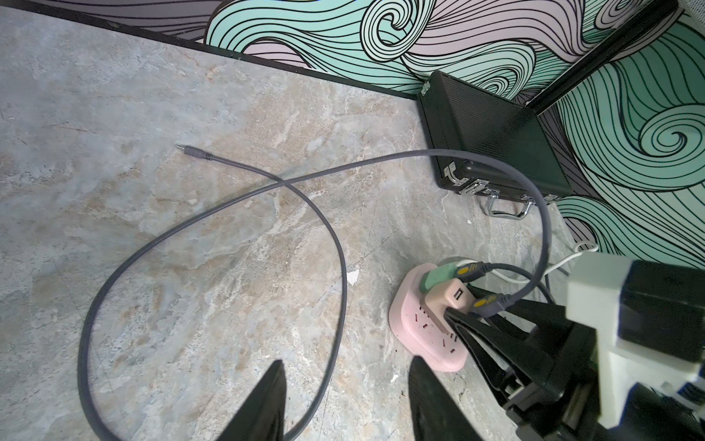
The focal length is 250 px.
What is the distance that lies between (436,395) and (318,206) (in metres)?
0.264

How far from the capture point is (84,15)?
0.973 feet

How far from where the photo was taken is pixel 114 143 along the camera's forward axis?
25.2 centimetres

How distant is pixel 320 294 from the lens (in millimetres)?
278

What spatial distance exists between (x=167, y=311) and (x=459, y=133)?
0.435m

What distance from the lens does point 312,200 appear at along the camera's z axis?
0.319 metres

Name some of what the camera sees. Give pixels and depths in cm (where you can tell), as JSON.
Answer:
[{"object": "free plug", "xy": [193, 151], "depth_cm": 27.4}, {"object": "grey cable", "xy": [339, 246]}, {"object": "pink power strip", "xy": [419, 335], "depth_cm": 27.1}]

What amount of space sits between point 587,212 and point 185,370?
0.798 meters

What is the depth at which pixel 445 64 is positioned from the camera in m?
0.494

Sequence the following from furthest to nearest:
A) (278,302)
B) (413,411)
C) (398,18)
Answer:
(398,18)
(278,302)
(413,411)

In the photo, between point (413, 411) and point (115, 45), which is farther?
point (115, 45)

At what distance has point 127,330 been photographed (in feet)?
0.668

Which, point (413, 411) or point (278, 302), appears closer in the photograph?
point (413, 411)

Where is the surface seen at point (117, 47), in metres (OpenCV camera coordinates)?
(-0.272, -0.197, 0.291)

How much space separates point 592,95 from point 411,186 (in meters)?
0.525

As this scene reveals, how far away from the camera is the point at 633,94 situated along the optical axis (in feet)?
1.652

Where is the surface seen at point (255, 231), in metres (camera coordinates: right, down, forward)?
(-0.103, 0.007, 0.276)

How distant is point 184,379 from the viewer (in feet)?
0.675
